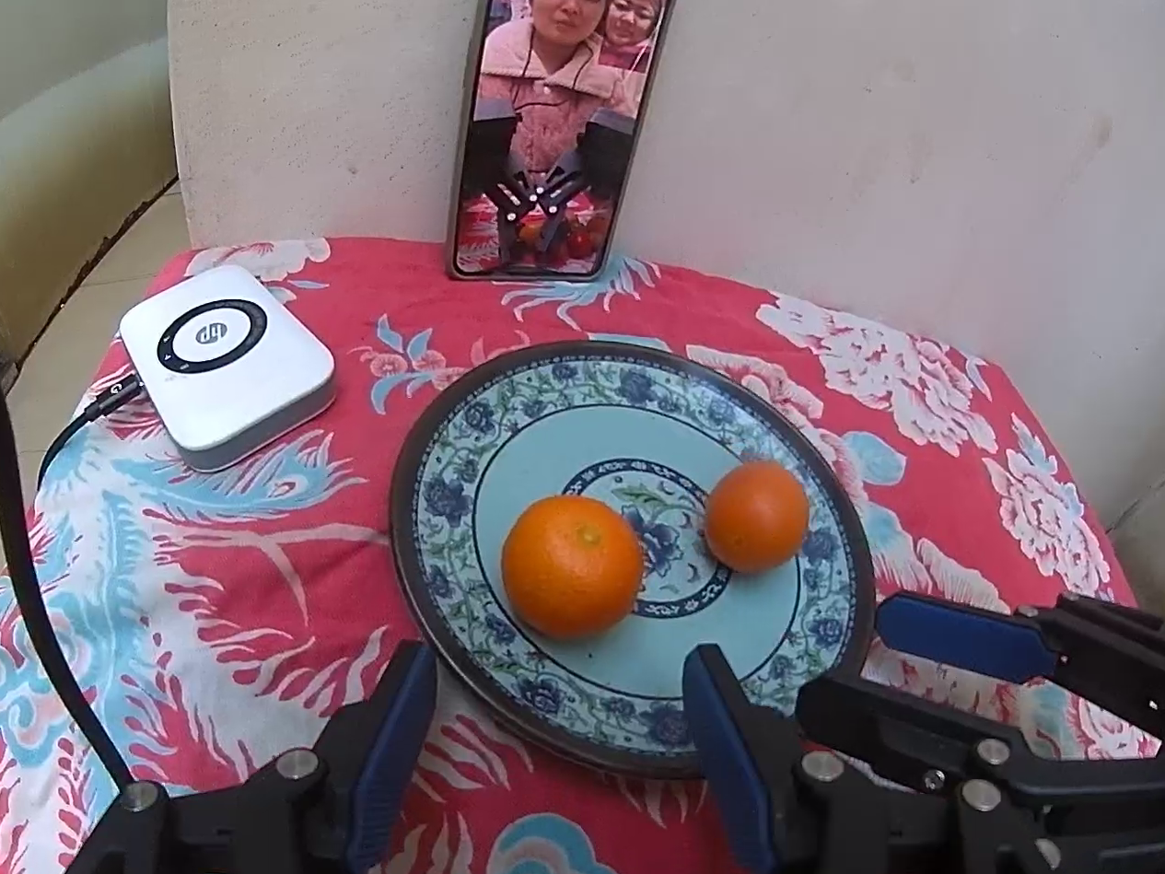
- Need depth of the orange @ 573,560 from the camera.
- 12.6 centimetres
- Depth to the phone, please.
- 15.8 centimetres
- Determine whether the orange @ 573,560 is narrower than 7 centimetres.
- yes
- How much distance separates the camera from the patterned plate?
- 18.6 centimetres
